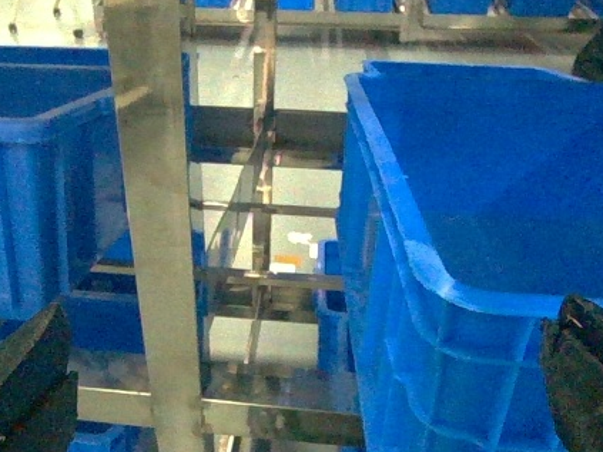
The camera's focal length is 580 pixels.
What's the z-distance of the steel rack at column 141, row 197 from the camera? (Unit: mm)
326 millimeters from the camera.
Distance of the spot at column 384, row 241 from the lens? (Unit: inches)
13.6 inches from the camera.
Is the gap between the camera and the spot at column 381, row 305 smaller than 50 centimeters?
yep
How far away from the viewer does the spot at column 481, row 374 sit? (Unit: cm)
The camera is 25.2 centimeters from the spot at column 481, row 374.
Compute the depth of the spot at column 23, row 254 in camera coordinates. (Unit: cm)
Close to 44.9 centimeters.
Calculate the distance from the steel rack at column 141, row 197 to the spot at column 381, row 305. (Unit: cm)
It comes to 15.5 centimeters.
